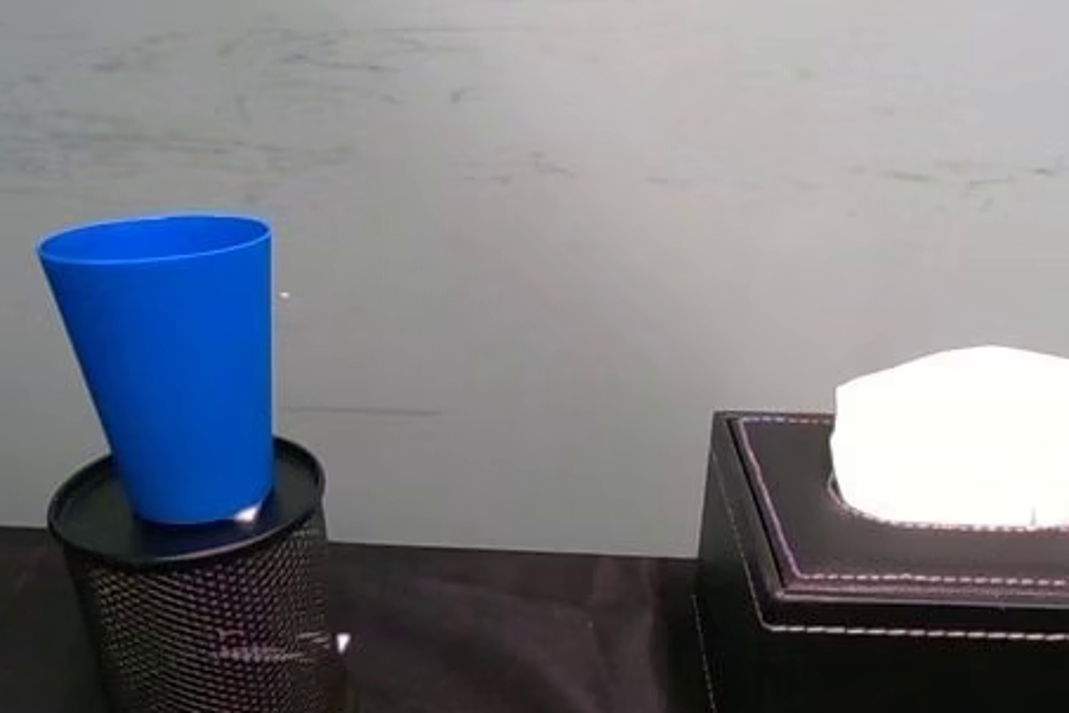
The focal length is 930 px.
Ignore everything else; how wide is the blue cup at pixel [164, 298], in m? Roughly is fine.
Roughly 0.05 m
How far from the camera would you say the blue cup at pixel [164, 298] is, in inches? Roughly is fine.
Roughly 9 in
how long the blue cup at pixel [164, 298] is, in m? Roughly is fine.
Roughly 0.09 m
